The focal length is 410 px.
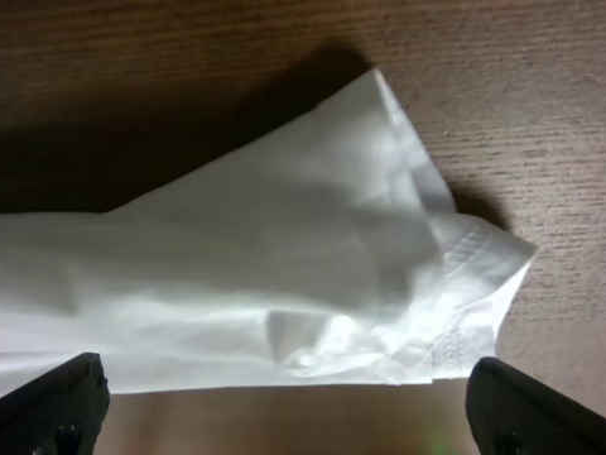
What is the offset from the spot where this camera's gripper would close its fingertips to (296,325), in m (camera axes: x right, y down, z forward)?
(0.001, 0.000, 0.048)

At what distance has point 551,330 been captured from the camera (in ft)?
0.582

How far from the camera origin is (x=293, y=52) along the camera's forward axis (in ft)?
0.387

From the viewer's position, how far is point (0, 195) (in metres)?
0.143

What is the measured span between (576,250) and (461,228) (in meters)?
0.055

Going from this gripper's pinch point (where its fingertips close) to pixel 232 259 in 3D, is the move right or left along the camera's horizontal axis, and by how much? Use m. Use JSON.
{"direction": "left", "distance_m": 0.019}

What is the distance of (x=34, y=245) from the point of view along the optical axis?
0.134 meters

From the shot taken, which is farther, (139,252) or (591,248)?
(591,248)

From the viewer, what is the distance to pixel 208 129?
0.428 ft

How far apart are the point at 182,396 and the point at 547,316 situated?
0.565 feet

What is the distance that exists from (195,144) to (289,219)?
0.040 m

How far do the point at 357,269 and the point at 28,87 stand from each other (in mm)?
118

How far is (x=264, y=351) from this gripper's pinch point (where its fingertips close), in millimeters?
61

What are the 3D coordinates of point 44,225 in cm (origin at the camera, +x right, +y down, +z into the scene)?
(-9.0, -0.1, 13.7)

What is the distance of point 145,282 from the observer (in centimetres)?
13.2

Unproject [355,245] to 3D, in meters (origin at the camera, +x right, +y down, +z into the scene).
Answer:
(0.016, 0.006, 0.131)

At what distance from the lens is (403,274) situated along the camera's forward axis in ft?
0.435

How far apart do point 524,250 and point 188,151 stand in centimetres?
11.8

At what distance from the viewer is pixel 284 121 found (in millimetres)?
129

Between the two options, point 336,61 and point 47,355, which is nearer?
point 336,61

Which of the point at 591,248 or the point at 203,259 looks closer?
the point at 203,259

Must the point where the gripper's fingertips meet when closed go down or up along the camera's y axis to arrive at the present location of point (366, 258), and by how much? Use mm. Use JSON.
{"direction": "up", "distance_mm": 25}

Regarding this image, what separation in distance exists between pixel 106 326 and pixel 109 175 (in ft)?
0.175

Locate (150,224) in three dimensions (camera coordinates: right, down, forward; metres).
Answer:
(-0.051, -0.001, 0.134)

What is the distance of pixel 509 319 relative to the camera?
0.174m
